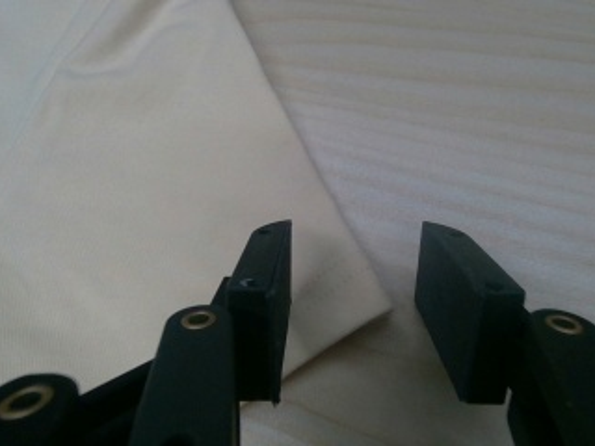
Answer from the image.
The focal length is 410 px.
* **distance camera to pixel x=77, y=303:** 13.0 cm.
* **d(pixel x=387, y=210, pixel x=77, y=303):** 10.2 cm.
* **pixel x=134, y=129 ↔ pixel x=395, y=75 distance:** 9.8 cm.
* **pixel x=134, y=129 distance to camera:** 15.4 cm.
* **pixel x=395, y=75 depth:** 14.4 cm.
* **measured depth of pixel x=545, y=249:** 11.1 cm.
